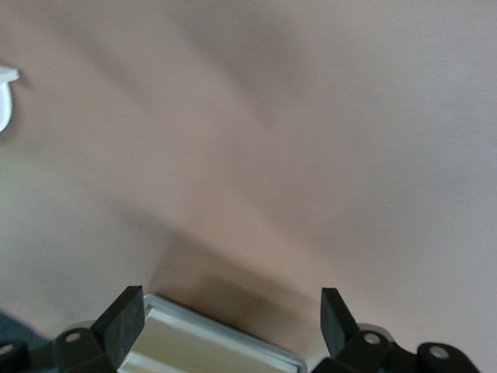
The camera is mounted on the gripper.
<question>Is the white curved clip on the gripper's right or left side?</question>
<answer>Left</answer>
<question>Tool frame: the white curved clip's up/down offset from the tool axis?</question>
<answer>Up by 5.1 inches</answer>
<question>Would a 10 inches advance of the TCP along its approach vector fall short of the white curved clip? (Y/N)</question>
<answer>N</answer>
